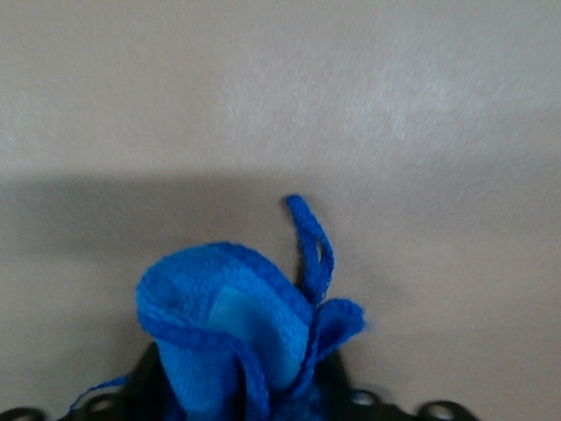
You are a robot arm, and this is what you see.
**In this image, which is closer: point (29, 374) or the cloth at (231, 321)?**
cloth at (231, 321)

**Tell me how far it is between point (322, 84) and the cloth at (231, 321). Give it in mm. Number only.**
82

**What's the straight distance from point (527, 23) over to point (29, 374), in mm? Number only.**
213

